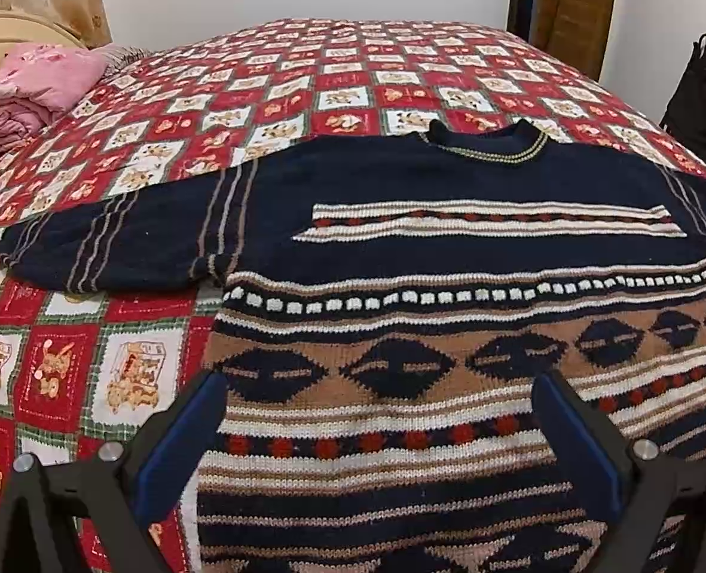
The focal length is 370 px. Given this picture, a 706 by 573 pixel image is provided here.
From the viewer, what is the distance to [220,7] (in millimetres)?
1497

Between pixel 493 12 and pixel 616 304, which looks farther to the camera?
pixel 493 12

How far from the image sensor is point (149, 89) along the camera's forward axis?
70.2 cm

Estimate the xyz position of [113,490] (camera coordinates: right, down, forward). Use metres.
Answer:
(-0.051, 0.043, 0.056)

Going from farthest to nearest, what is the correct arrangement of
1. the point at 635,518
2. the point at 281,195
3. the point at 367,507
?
the point at 281,195, the point at 367,507, the point at 635,518

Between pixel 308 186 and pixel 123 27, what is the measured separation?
83.60 inches

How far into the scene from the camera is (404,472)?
174 mm

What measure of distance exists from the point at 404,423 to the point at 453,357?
0.05m

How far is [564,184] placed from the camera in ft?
1.05

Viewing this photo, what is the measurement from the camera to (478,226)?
28.4cm

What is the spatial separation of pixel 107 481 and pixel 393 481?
0.15 metres

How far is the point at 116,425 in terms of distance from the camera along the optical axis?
195 mm

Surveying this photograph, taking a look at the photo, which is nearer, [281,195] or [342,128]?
[281,195]

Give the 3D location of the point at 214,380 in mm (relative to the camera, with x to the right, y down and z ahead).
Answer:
(-43, 29, 106)

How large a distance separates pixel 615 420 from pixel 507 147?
0.977 feet

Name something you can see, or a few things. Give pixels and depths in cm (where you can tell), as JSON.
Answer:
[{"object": "navy knitted sweater", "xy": [465, 231], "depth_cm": 28.1}, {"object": "bed", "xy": [328, 64], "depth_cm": 66.1}, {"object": "folded pink blanket", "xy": [29, 94]}]

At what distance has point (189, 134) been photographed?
1.577ft

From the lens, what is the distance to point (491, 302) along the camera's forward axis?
0.23 meters
